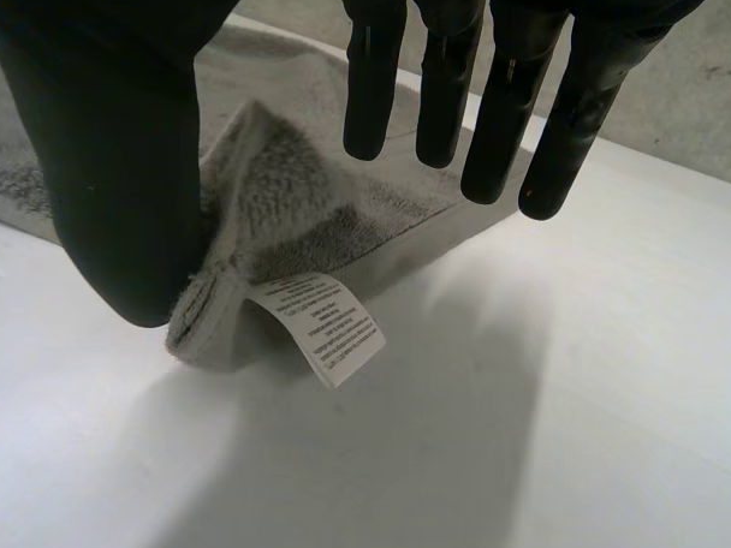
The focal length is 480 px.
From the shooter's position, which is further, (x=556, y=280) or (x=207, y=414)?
(x=556, y=280)

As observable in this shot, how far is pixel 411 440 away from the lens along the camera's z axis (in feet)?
0.436

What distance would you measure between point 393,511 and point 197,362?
6.7 centimetres

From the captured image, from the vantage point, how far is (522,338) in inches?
7.36

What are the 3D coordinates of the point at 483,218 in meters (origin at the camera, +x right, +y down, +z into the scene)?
(0.068, -0.032, 0.271)

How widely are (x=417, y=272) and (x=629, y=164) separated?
42.2 centimetres

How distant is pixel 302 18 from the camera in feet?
2.329

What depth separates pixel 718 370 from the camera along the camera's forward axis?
204 mm

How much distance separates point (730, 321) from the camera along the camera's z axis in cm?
24.5

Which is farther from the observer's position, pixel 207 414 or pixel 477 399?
pixel 477 399

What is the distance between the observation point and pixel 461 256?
231 millimetres

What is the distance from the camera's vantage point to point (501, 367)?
0.170 meters

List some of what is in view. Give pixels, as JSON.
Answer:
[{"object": "white label", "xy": [328, 326]}]

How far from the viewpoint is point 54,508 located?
0.328 ft

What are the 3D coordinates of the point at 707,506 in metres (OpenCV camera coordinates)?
(0.103, 0.070, 0.141)

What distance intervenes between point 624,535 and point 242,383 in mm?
112

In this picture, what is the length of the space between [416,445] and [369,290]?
0.227ft

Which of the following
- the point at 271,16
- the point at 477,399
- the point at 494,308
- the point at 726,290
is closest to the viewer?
the point at 477,399
